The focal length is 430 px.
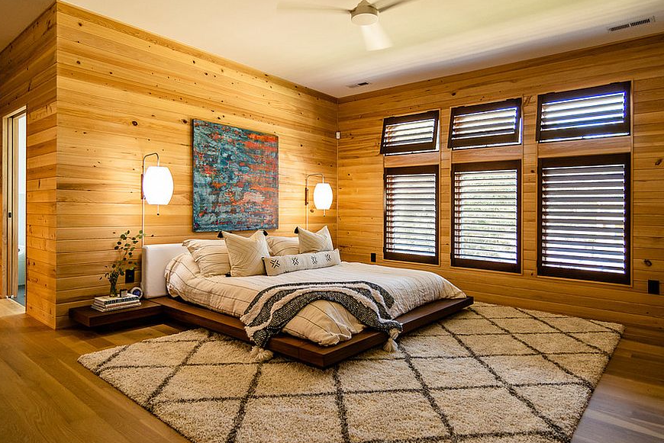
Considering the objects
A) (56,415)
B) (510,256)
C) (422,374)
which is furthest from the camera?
(510,256)

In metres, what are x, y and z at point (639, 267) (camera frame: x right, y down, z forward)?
(3.07, 0.45, 4.21)

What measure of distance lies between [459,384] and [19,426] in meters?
2.52

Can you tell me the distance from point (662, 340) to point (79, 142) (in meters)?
5.67

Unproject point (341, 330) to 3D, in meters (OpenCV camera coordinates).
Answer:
(0.07, 0.79, 3.09)

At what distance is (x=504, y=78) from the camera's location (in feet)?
16.8

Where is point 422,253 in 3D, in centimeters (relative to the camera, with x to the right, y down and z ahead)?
(124, 44, 585)

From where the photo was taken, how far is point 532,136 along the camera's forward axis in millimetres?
4904

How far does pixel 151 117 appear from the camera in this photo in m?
4.50

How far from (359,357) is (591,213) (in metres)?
3.03

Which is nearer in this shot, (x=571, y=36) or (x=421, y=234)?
(x=571, y=36)

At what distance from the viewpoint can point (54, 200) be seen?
12.7 feet

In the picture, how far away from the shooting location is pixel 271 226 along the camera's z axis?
5.76 metres

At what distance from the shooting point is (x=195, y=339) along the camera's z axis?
12.1 ft

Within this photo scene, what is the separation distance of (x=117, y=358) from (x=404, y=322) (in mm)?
2249

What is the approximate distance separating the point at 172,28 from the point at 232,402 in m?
3.66

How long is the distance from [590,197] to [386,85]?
3.03 metres

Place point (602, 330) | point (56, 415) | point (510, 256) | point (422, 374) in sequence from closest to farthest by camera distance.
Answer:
1. point (56, 415)
2. point (422, 374)
3. point (602, 330)
4. point (510, 256)

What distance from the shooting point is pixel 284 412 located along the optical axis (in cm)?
238

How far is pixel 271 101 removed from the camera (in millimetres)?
5751

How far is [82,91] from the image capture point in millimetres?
3982

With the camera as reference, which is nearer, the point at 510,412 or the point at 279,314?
the point at 510,412

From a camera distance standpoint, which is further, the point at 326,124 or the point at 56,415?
the point at 326,124
